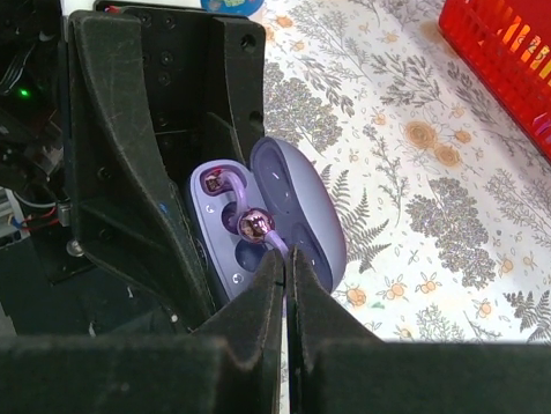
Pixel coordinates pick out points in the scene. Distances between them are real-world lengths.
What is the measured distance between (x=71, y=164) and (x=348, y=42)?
0.493 meters

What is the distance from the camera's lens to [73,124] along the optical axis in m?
0.170

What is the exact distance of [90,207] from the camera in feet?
0.609

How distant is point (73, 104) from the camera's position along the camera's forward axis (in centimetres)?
16.7

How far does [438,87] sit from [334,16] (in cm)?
17.1

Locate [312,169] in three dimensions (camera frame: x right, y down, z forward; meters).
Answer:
(0.013, -0.014, 0.164)

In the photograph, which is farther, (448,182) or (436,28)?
(436,28)

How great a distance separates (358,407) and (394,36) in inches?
25.48

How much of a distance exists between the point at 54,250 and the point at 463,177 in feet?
1.454

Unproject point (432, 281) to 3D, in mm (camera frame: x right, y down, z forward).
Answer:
(162, 77, 463)

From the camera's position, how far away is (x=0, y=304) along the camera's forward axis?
16.21 inches

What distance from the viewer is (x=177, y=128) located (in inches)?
8.06

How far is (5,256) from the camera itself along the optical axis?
42.8 cm

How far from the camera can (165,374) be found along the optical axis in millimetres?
33

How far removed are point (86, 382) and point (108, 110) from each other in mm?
140

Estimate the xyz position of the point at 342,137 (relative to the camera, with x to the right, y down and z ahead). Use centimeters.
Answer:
(7.8, -8.2, 52.9)

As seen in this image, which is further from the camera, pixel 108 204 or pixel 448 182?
pixel 448 182

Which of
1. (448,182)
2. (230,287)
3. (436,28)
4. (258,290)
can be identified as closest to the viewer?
(258,290)

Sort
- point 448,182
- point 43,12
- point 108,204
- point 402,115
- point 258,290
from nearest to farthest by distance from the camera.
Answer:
point 258,290
point 108,204
point 43,12
point 448,182
point 402,115

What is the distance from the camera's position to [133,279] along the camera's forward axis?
0.607 feet

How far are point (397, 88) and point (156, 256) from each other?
47.4 cm

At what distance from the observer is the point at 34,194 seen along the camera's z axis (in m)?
0.413
